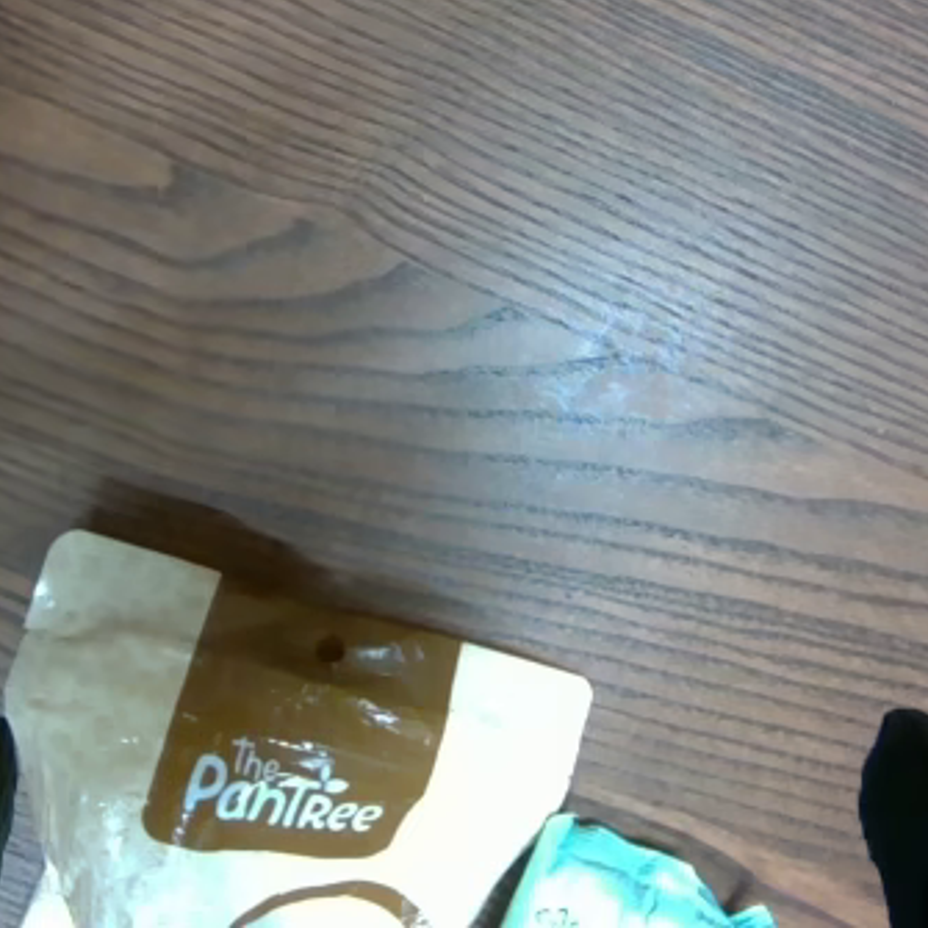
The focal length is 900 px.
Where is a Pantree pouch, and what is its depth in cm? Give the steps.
Pixel: (297, 760)
Edge pixels: (6, 706), (517, 854)
Apparent size = sqrt((517 - 6)^2 + (854 - 706)^2) = 532 px
Real size: about 14.3 cm
Distance from the camera = focal length * real size / apparent size = 900 * 14.3 / 532 = 24.2 cm
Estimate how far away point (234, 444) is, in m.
0.251
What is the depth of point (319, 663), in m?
0.236
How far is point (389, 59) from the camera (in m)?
0.244
